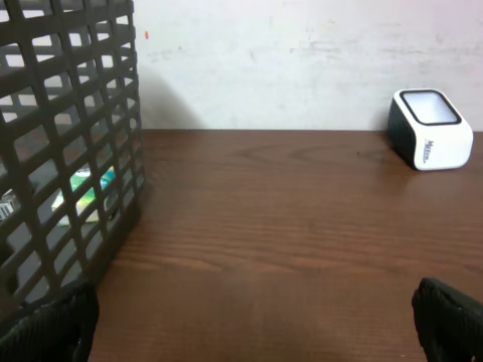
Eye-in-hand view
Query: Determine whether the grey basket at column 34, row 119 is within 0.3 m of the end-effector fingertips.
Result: Yes.
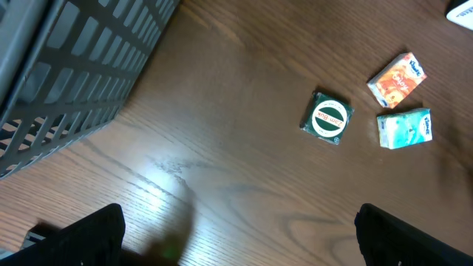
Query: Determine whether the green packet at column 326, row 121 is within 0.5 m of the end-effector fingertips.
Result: Yes.
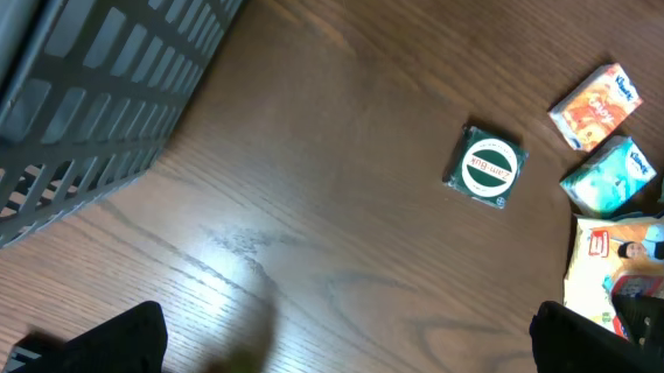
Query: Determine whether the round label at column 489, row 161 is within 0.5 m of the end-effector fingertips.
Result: Yes.
